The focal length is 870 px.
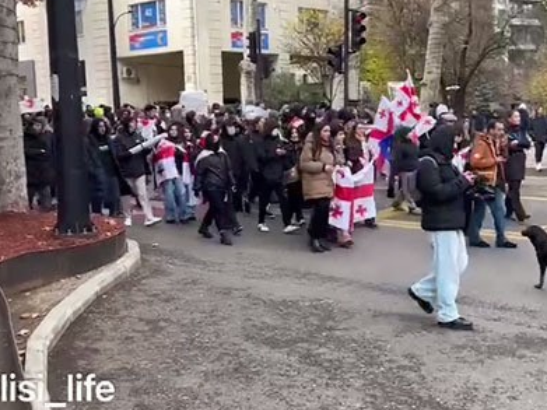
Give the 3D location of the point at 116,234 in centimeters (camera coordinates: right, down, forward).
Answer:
(-167, 31, 925)

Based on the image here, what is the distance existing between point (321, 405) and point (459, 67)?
35.1m

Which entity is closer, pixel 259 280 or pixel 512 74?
pixel 259 280

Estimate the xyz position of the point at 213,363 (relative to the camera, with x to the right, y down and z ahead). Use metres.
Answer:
(-0.42, 1.10, 6.06)

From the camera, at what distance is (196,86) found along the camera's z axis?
41165mm

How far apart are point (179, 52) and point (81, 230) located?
35.0 metres

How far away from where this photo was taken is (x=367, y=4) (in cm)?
3994

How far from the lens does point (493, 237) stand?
445 inches

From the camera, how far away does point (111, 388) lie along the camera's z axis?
5561 mm

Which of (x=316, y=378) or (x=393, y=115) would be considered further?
(x=393, y=115)

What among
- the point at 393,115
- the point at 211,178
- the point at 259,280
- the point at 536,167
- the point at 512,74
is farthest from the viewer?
the point at 512,74

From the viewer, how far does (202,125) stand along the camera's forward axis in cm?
1544

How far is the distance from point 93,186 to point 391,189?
5477mm

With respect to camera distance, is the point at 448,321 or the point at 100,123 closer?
the point at 448,321

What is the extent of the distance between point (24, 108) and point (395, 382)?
36.5 feet

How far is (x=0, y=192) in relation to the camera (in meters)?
10.3

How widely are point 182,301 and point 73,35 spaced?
10.7 feet

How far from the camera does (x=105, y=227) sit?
9691 millimetres

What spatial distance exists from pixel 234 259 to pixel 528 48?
48007 mm

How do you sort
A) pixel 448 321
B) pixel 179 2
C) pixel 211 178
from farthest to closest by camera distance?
1. pixel 179 2
2. pixel 211 178
3. pixel 448 321

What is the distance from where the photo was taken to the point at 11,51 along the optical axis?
10353 mm

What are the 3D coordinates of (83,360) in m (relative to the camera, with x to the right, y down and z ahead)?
(-1.35, 1.10, 6.13)

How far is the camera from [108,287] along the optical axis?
8.30 meters
